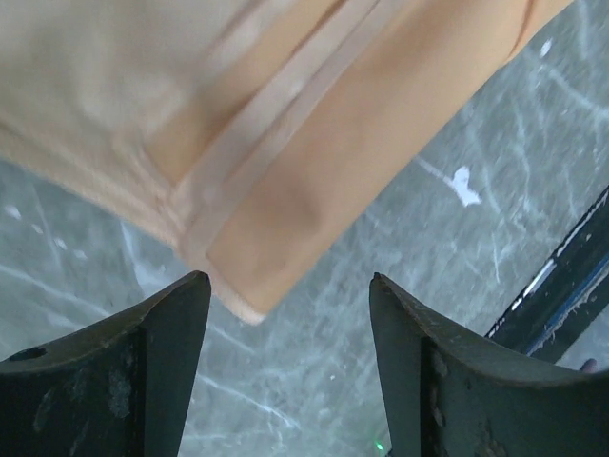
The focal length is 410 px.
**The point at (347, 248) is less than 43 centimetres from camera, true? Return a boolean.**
true

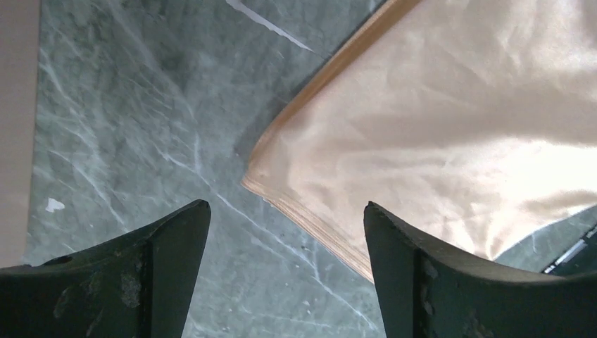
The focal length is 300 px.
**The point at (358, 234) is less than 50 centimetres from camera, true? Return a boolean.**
true

